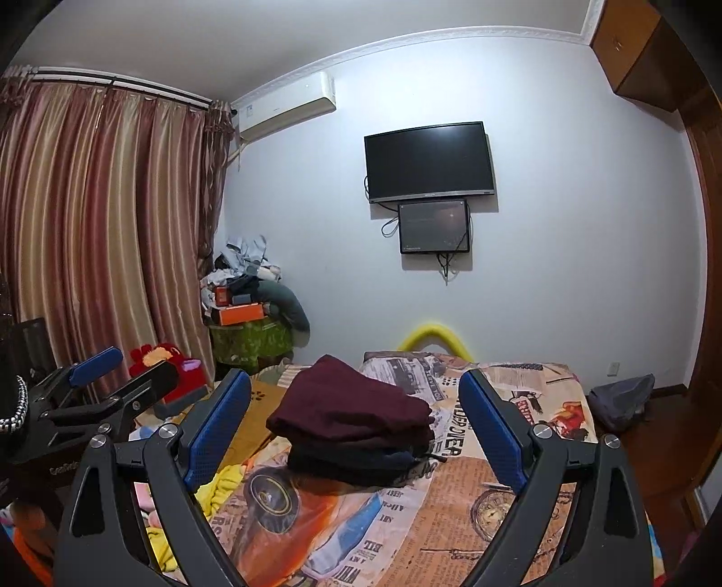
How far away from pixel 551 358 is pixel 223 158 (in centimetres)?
274.3

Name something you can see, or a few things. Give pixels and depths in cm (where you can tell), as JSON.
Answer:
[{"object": "folded maroon garment", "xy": [357, 407], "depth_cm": 44.8}, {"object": "dark bag", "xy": [623, 398]}]

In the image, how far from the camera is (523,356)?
4.499ft

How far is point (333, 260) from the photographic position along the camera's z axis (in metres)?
1.77

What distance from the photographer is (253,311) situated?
159.7cm

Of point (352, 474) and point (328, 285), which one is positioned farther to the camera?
point (328, 285)

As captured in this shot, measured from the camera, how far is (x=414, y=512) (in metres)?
0.35

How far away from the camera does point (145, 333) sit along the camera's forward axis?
1361 mm

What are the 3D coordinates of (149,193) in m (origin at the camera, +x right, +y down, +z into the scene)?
(-1.326, -0.689, 1.369)

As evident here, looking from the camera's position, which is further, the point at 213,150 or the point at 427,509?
the point at 213,150

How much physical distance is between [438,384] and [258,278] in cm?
129.4

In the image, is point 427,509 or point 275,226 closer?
point 427,509

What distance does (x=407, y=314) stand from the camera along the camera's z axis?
1628 mm

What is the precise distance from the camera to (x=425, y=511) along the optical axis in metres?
0.35

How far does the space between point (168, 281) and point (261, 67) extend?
1.70 meters

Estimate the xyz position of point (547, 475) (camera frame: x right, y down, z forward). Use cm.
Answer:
(6.4, 5.8, 6.0)

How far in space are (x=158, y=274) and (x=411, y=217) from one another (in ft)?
5.21

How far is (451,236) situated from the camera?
4.522ft
